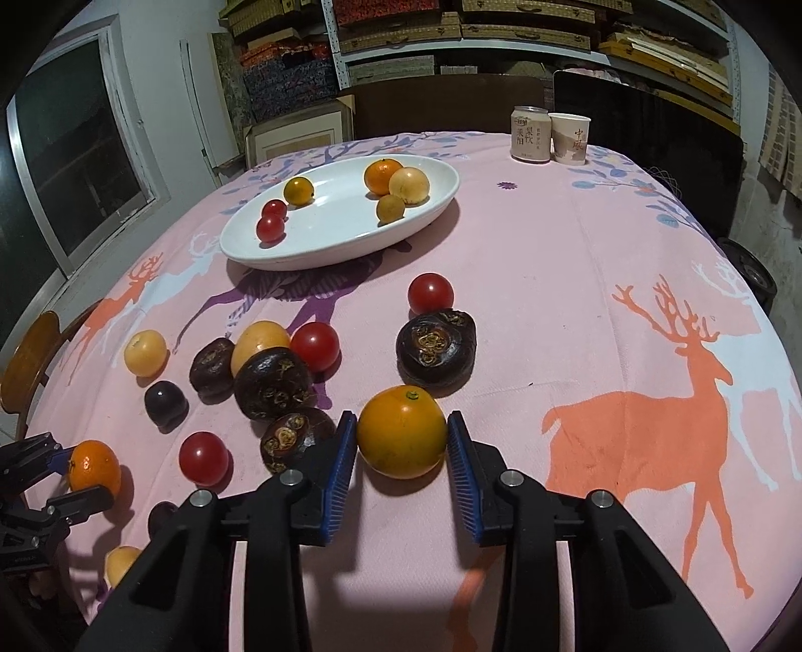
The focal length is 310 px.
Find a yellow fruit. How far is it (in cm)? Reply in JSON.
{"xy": [402, 433], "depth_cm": 11.0}
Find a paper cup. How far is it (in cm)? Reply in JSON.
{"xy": [569, 130], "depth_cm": 34.0}
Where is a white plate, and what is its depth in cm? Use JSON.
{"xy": [338, 227], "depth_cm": 29.0}
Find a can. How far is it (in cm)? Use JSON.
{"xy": [530, 146], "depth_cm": 37.6}
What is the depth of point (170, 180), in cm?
99.0
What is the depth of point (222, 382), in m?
0.168
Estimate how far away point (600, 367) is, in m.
0.151
